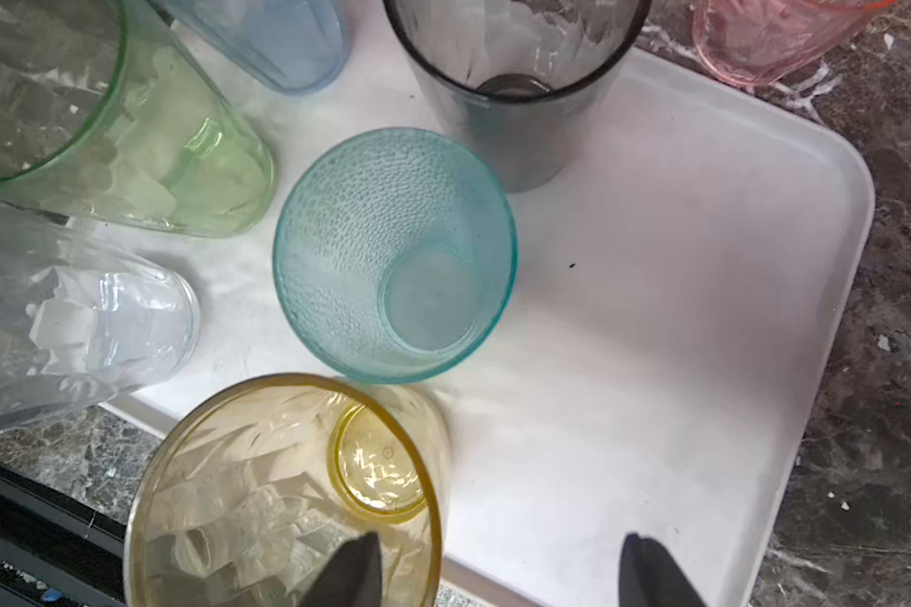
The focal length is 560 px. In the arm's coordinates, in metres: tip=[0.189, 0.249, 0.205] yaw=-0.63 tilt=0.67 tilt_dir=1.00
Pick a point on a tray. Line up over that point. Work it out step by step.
Tray: at (627, 406)
Going straight down, the gripper lands at: (514, 438)
Offset right in the picture ≈ 0.057 m
Offset up in the picture ≈ 0.015 m
Picture right, in the arm's axes = (cos(yaw), sin(yaw)) = (cos(-0.63), sin(-0.63)) = (0.808, -0.589)
Picture up, in the arm's axes = (-sin(yaw), cos(yaw)) = (0.589, 0.808)
Move = offset right × picture right + offset up × picture up = 0.057 × (0.808, -0.589) + 0.015 × (0.589, 0.808) = (0.055, -0.021) m
Target = tip + move = (0.189, 0.249) + (0.055, -0.021) = (0.244, 0.228) m
Distance to move = √(0.055² + (-0.021)²) = 0.059 m
Lined up to begin with (within 0.02 m)? 0.059 ≥ 0.02, so no
